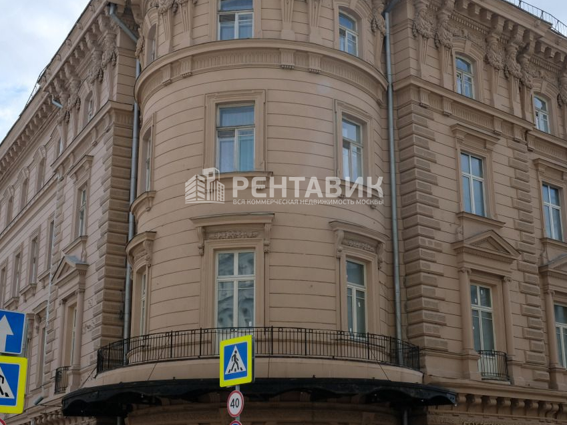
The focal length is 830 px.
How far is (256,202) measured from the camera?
66.7ft

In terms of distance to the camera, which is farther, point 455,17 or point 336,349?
point 455,17

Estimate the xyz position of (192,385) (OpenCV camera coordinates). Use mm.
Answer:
(-1968, 3732, 18064)

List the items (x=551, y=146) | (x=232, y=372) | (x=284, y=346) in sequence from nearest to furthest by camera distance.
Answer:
(x=232, y=372) < (x=284, y=346) < (x=551, y=146)

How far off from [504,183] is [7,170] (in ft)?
76.8

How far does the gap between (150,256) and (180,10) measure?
6930mm

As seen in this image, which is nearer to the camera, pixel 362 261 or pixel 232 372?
pixel 232 372

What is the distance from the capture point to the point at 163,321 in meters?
20.3

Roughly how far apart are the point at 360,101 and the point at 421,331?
21.0ft

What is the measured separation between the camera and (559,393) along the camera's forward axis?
957 inches

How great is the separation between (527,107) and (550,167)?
2137mm

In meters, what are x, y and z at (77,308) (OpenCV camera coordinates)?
(-6.32, 2.94, 25.62)

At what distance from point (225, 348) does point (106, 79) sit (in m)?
14.4

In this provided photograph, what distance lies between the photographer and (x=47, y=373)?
1085 inches

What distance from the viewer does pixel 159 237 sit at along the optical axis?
21.3 metres

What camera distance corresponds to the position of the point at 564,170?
28.2 metres

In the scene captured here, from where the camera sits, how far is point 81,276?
84.5 feet

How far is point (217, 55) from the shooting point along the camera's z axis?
71.7 ft

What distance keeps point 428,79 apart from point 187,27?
732cm

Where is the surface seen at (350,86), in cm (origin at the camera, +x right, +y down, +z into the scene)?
(181, -343, 2253)

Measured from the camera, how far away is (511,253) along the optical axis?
80.9 feet

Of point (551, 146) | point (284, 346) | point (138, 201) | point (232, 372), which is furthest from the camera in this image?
point (551, 146)

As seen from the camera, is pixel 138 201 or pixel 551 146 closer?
pixel 138 201
